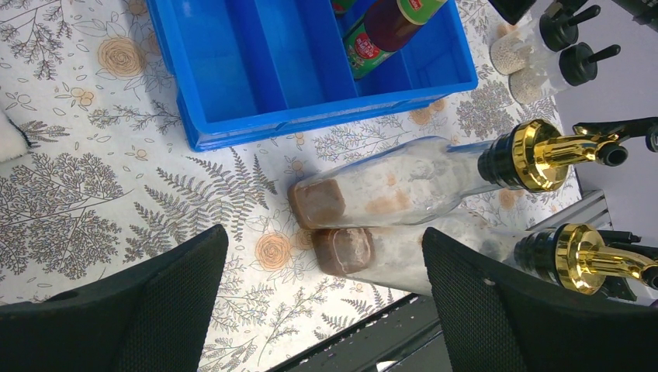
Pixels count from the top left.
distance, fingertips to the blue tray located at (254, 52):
10 inches.
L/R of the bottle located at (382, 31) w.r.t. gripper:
Right.
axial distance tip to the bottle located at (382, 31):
10 inches.
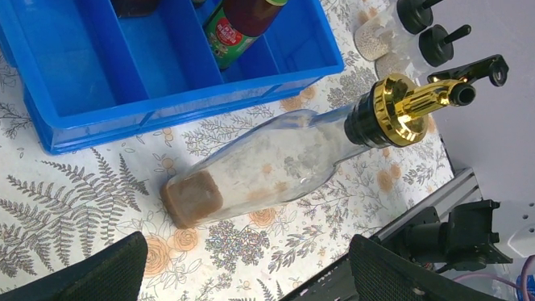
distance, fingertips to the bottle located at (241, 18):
10 inches.
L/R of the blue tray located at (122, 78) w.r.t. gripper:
Left.
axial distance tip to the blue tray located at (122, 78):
9 inches.
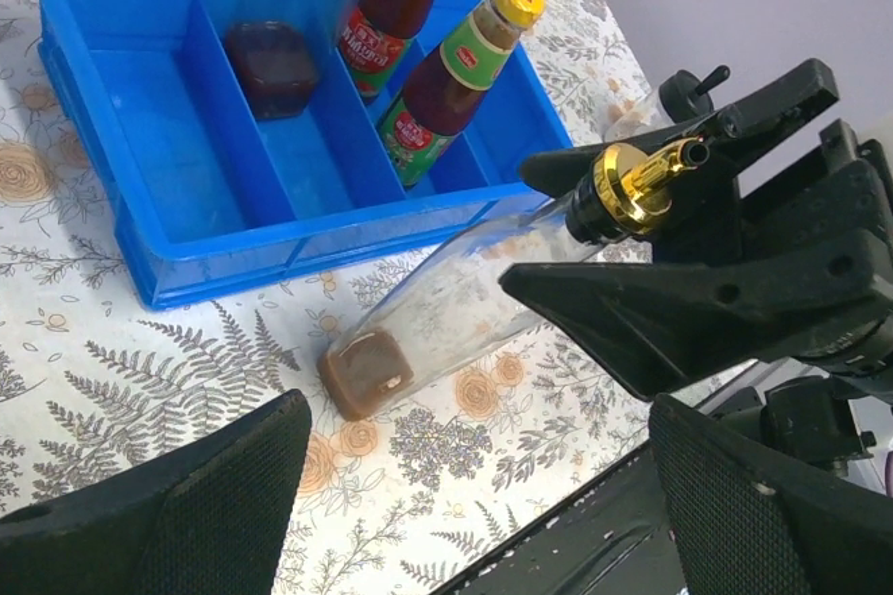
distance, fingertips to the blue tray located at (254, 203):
12 inches.
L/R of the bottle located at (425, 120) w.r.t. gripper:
Left.
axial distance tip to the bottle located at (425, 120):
11 inches.
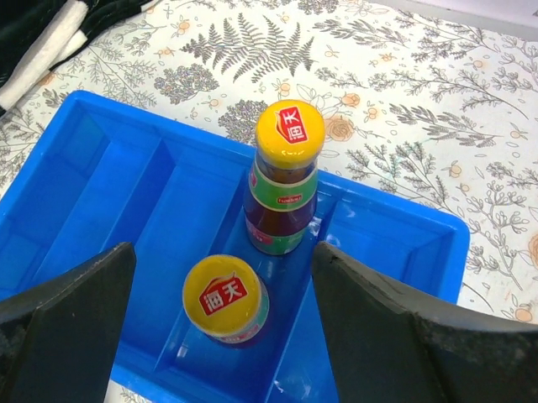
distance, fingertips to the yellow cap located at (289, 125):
3 inches.
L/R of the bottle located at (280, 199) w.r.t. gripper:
Right.
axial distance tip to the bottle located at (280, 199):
2 inches.
